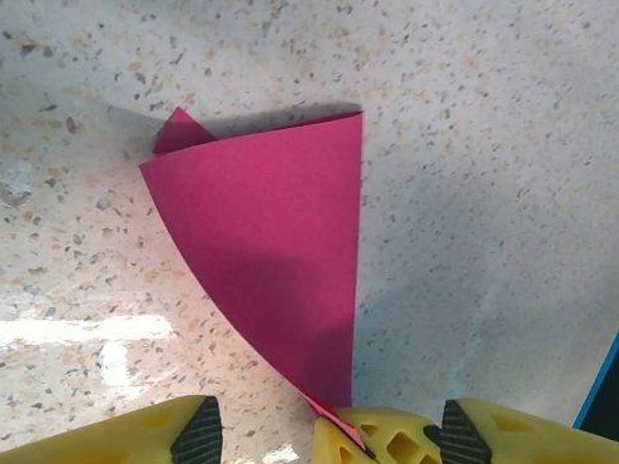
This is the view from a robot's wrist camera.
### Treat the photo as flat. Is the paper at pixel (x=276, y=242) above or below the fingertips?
Above.

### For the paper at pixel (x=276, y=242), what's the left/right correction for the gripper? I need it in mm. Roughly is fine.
20mm left.

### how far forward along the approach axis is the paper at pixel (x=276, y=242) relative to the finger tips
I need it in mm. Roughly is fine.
Approximately 85mm.

